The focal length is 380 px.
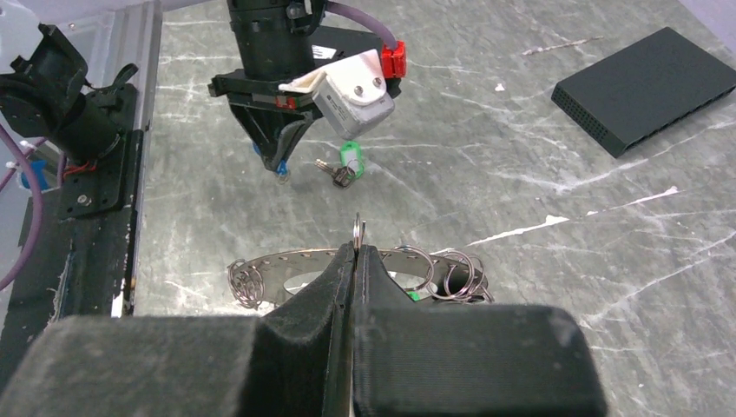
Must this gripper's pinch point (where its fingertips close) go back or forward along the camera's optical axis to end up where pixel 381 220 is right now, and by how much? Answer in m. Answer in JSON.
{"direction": "forward", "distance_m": 0.233}

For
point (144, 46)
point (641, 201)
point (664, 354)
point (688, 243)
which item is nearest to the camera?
point (664, 354)

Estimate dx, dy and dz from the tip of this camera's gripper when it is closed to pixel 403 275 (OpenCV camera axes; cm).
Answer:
(3.2, 4.6, 20.5)

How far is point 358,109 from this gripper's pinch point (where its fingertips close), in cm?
12.7

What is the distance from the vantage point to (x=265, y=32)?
268 millimetres

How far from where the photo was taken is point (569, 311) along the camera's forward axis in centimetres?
32.2

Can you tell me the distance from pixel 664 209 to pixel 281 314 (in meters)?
0.40

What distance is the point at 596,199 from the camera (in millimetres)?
368

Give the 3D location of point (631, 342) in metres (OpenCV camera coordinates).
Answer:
(0.210, 0.111, 0.306)

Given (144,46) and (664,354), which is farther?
(144,46)

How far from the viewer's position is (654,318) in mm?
312

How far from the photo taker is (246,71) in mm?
292

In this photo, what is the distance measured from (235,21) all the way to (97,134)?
0.27m

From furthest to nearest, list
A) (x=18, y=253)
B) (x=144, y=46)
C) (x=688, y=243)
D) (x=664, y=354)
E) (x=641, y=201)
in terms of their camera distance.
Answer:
(x=144, y=46), (x=18, y=253), (x=641, y=201), (x=688, y=243), (x=664, y=354)

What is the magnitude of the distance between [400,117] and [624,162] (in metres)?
0.24

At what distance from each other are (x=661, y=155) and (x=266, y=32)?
397 mm

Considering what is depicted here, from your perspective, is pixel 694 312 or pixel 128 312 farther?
pixel 128 312

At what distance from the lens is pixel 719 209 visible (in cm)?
34.9

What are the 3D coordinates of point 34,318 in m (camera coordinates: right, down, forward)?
(-0.335, 0.110, 0.367)

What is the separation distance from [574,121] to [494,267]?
19.8cm

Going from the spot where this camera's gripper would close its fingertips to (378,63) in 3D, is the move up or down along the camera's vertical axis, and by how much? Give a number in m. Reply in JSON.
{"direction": "up", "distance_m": 0.116}

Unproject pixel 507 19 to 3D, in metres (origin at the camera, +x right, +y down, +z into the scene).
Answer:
(0.178, -0.251, 0.503)

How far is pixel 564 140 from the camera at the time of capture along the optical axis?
404mm

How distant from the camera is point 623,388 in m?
0.29

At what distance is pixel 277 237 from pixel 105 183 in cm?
22.4

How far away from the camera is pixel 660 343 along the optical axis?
303 millimetres

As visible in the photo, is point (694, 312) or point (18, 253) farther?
point (18, 253)
